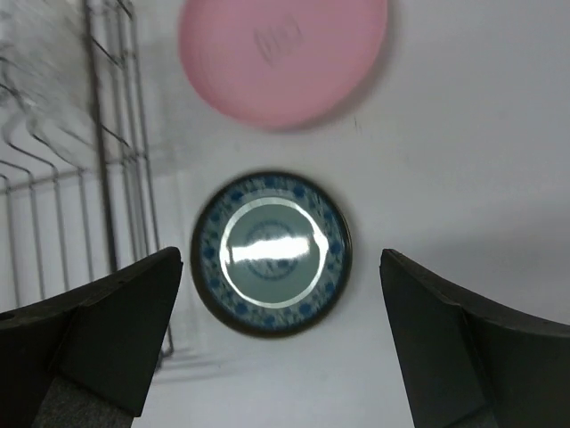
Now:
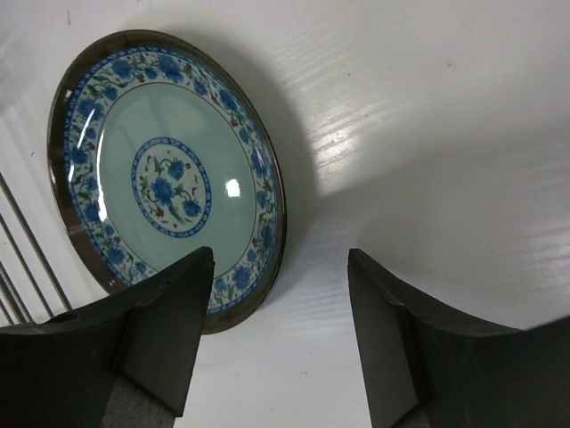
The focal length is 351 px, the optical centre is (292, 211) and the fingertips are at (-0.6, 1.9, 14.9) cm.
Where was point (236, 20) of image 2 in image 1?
[340, 180]
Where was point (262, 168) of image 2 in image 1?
[336, 251]
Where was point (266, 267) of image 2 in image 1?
[326, 303]
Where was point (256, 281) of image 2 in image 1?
[316, 311]
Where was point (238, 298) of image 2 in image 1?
[301, 320]
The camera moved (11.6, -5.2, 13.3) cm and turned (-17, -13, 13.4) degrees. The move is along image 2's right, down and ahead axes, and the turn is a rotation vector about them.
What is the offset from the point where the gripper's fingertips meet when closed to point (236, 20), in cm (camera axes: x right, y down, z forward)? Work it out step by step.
Match in image 1: (340, 180)
Lens distortion: small
With the camera's turn undone = (340, 180) rotated by (17, 13, -13.4) degrees = (409, 42)
Disparity in x = 409 - 236 = 173 px
Pixels from centre = 409 - 292 = 117 px
Depth = (focal length * move right - pixels from centre * move ahead) / disparity = (351 * 11.6 - 117 * 13.3) / 173 = (4071.6 - 1556.1) / 173 = 2515.5 / 173 = 14.5 cm
Right of the camera = (x - centre x) * depth / focal length = (236 - 292) * 14.5 / 351 = -2.3 cm
Down from the camera = (y - centre y) * depth / focal length = (20 - 211) * 14.5 / 351 = -7.9 cm
Offset = (right, down, depth) - fingertips = (-2.3, -7.9, 14.5) - (-0.6, 1.9, 14.9) = (-1.7, -9.8, -0.4) cm
Would closing now pinch that exact spot? no
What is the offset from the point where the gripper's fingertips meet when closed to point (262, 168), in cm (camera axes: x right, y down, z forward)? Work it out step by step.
Match in image 1: (336, 251)
Lens distortion: small
With the camera's turn undone = (336, 251) rotated by (17, 13, -13.4) degrees = (418, 124)
Disparity in x = 418 - 262 = 156 px
Pixels from centre = 418 - 292 = 126 px
Depth = (focal length * move right - pixels from centre * move ahead) / disparity = (351 * 11.6 - 126 * 13.3) / 156 = (4071.6 - 1675.8) / 156 = 2395.8 / 156 = 15.4 cm
Right of the camera = (x - centre x) * depth / focal length = (262 - 292) * 15.4 / 351 = -1.3 cm
Down from the camera = (y - centre y) * depth / focal length = (168 - 211) * 15.4 / 351 = -1.9 cm
Offset = (right, down, depth) - fingertips = (-1.3, -1.9, 15.4) - (-0.6, 1.9, 14.9) = (-0.7, -3.8, 0.5) cm
Would closing now pinch that exact spot? no
